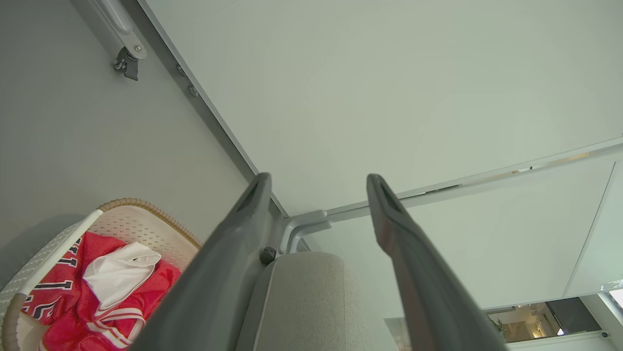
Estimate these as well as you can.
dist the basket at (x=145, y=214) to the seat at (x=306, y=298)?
42.7 centimeters.

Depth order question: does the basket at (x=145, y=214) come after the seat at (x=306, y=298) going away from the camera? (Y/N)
N.

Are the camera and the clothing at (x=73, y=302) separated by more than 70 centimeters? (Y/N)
N.

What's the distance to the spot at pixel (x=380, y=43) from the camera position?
57.7 centimeters.

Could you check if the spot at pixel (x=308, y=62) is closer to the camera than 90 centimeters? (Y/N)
Y.

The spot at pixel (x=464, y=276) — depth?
110.9 centimeters.

